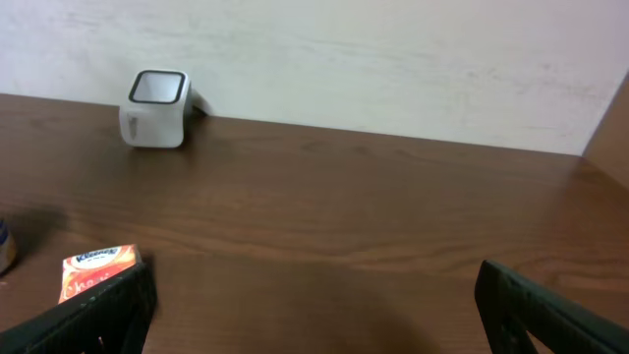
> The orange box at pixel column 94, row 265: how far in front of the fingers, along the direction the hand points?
12.4 centimeters
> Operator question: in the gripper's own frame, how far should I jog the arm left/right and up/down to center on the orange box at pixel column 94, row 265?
left by 17.2 centimeters, then down by 9.7 centimeters
